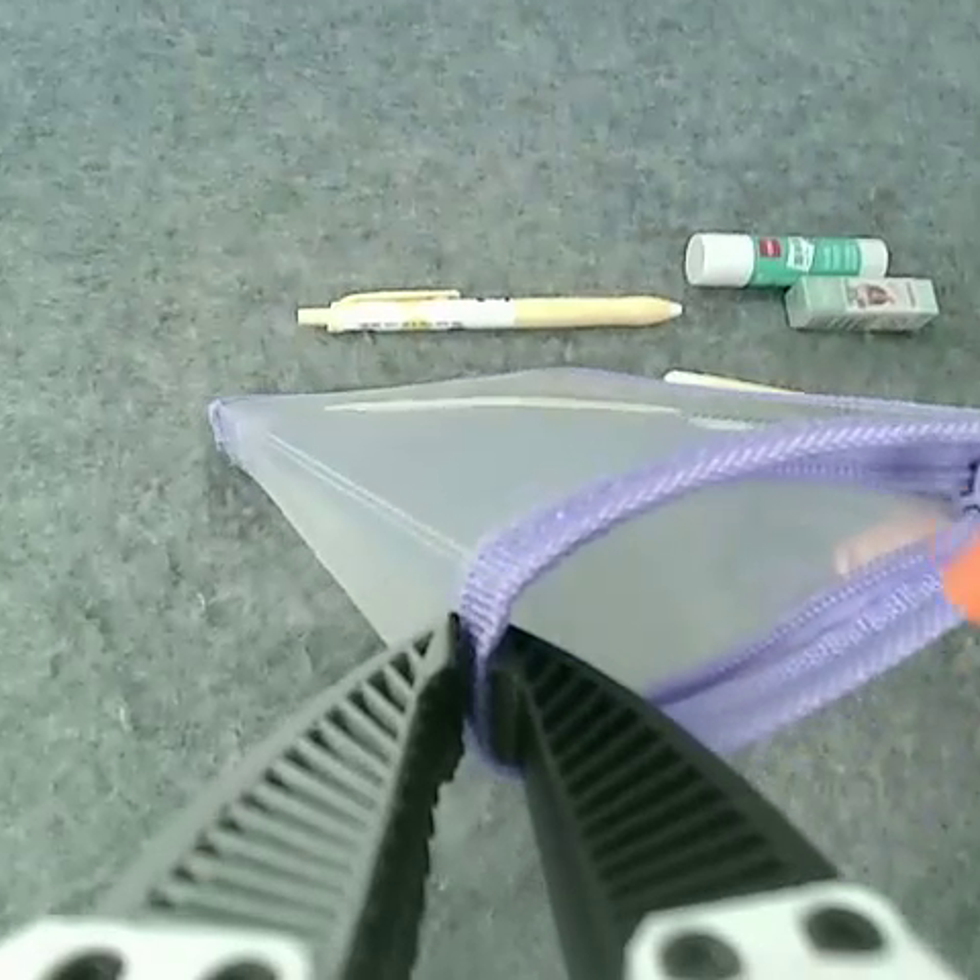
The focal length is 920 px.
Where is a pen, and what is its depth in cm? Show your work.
Position in the image: (423, 307)
Opposite edges: (298, 312), (678, 306)
Apparent size = sqrt((678 - 298)^2 + (312 - 306)^2) = 380 px
Physical size: about 14.4 cm
Distance from the camera = focal length * physical size / apparent size = 920 * 14.4 / 380 = 34.9 cm
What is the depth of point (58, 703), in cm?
27.0
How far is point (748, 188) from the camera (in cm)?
39.5
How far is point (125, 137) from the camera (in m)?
0.343
